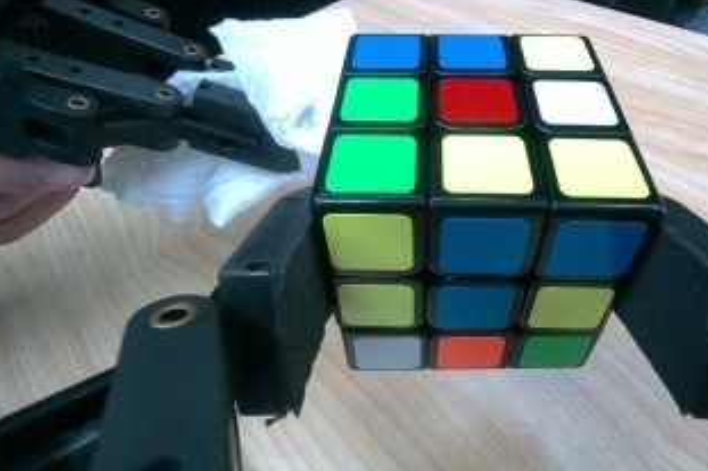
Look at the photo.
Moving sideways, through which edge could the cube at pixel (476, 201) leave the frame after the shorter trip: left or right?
right
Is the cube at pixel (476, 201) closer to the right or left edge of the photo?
right
